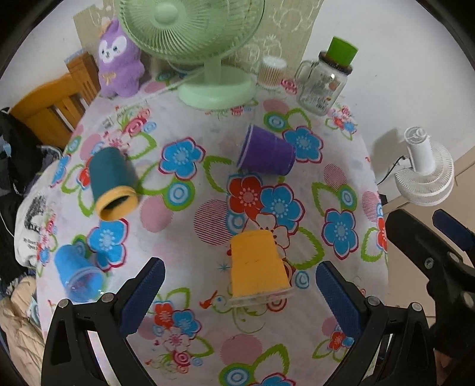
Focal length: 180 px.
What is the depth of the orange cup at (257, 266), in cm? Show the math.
Real size: about 6.1 cm
Edges: (230, 271), (284, 263)
Size in the image = sqrt((284 - 230)^2 + (271 - 263)^2) = 55 px
Depth = focal length * real size / size in the image = 180 * 6.1 / 55 = 20.0 cm
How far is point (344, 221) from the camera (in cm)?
27.3
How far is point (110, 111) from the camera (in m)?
0.31
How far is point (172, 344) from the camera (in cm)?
19.0
